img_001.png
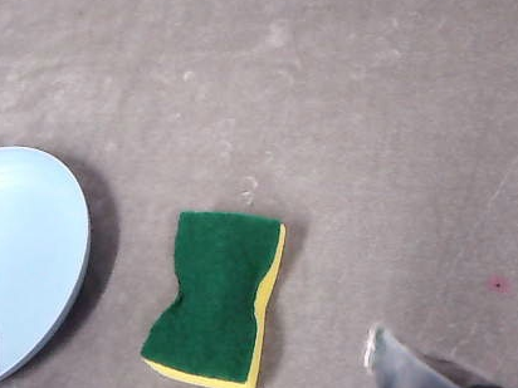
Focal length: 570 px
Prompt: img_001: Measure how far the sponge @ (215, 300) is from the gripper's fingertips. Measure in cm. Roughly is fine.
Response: 19 centimeters.

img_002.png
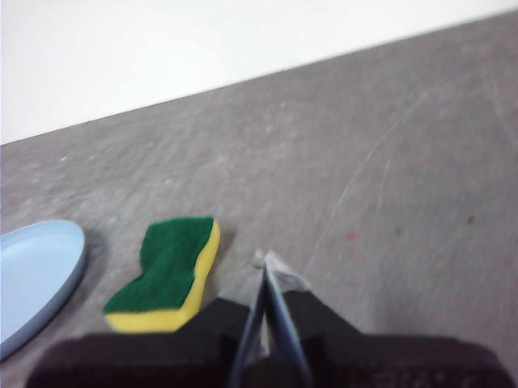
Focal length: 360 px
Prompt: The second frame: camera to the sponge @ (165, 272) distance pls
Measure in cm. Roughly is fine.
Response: 29 centimeters.

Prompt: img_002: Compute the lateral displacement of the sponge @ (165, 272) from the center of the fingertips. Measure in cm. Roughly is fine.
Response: Left 8 centimeters.

